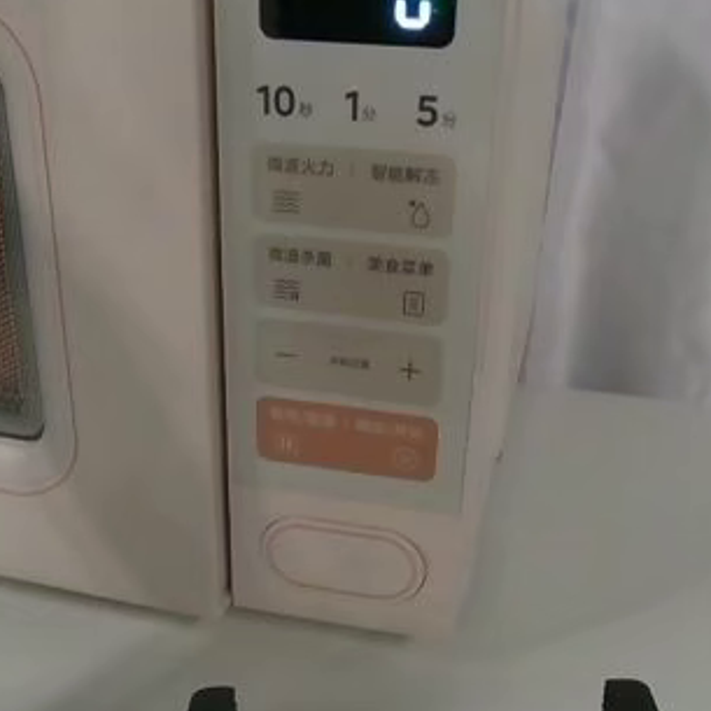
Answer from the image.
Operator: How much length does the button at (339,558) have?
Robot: 5.6 centimeters.
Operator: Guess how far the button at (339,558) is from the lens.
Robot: 31.5 centimeters.
